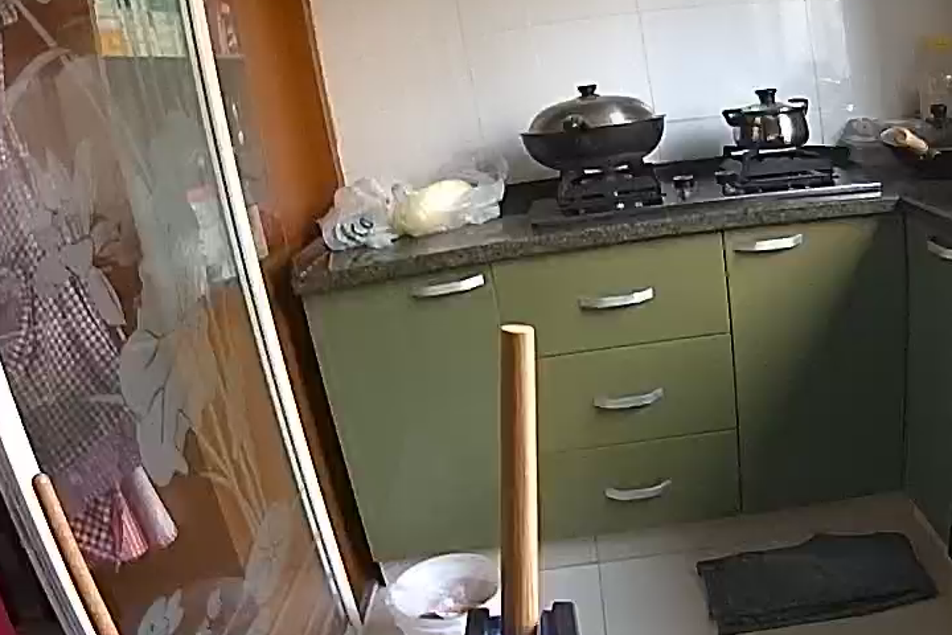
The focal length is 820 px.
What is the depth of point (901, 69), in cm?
185.1
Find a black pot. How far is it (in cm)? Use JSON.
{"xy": [590, 131], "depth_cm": 162.0}
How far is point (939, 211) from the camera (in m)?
1.309
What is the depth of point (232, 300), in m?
1.392
